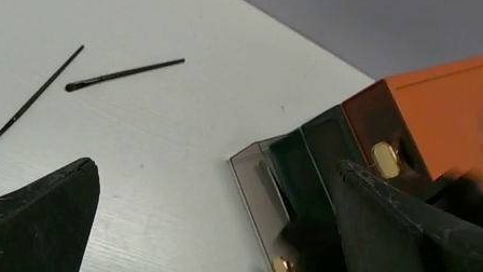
How far to the left or right of where the gripper is pointing is the gold knob at pixel (x=284, y=269)? [mm] Leave out the unit. Use signs: + is right.
72
is the thin black stick at pixel (x=29, y=102) more right than the gripper fingers
Return a boolean.
false
For this image, determine the depth of the thin black stick at pixel (x=29, y=102). [mm] Leave out the unit.
491
What is the depth value of the gold knob at pixel (x=284, y=269)? [mm] Leave out the unit.
519
